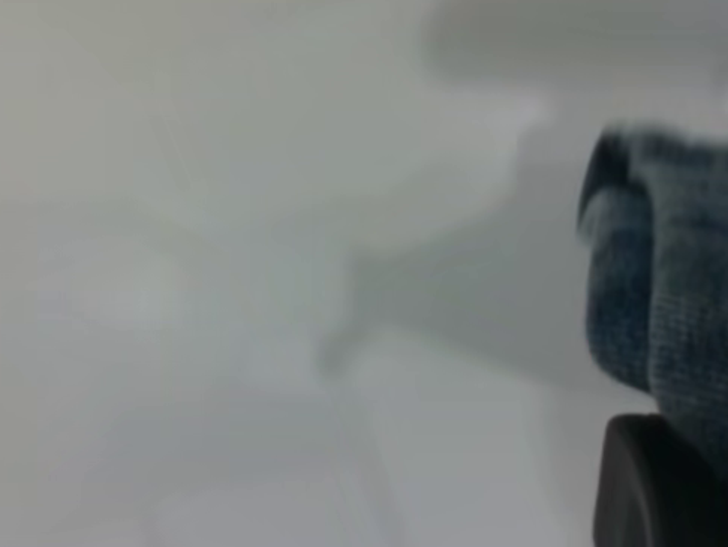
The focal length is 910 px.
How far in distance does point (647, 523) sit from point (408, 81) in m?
0.249

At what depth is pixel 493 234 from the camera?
310 mm

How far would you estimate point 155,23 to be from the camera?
0.359 meters

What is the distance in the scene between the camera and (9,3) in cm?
37.5

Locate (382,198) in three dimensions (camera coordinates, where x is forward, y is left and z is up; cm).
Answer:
(32.2, -0.7, 2.6)

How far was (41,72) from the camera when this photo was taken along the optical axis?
36.5cm

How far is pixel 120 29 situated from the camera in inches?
14.23

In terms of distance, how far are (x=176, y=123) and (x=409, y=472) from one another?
157mm

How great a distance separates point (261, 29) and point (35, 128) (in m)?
0.098

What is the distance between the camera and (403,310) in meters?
0.312

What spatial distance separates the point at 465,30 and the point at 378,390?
132 mm

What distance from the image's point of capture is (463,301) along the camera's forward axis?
30.8cm

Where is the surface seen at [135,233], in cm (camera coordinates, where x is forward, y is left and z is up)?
(34.0, 8.5, 1.5)

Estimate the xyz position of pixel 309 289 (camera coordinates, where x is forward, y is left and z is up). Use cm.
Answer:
(32.0, 1.9, -0.6)

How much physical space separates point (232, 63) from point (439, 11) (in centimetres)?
8.0

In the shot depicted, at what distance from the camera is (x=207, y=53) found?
0.351 metres

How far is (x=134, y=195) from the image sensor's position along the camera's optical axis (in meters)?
0.344

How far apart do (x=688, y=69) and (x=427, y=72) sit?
0.285 ft
